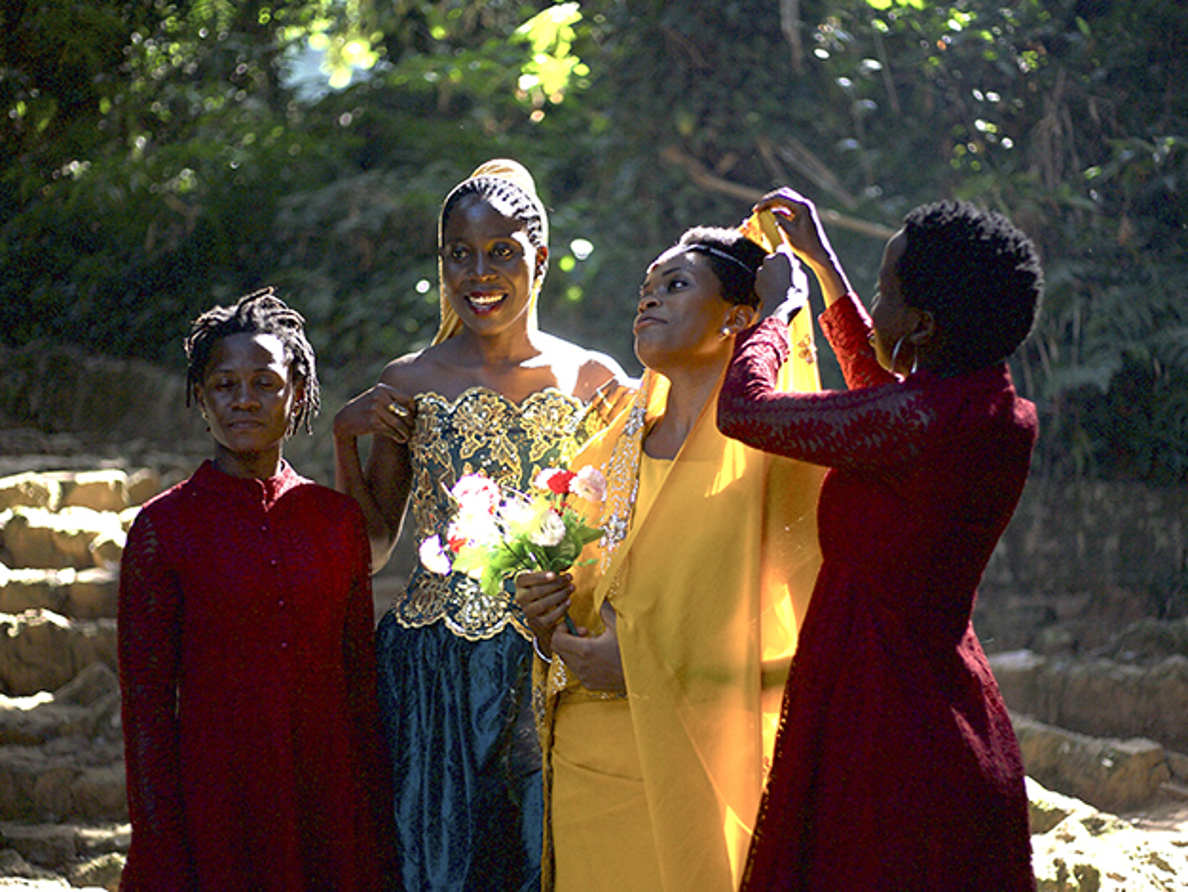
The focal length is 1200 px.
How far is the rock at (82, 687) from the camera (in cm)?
552.0
